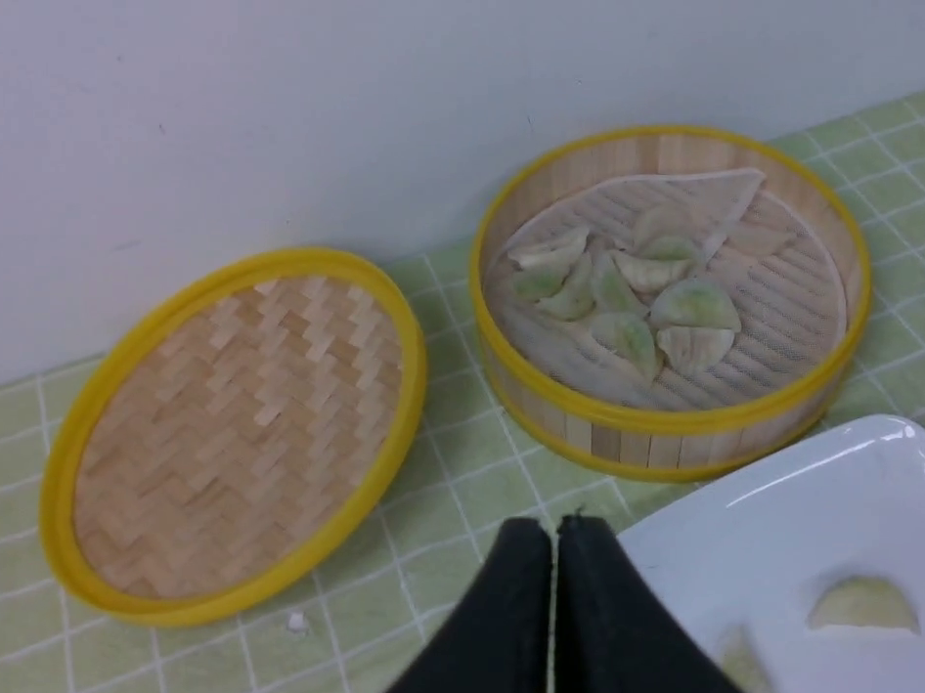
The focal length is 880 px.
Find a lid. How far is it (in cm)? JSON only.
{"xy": [233, 443], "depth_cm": 56.7}
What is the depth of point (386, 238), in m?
0.66
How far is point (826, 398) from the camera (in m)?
0.55
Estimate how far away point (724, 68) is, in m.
0.66
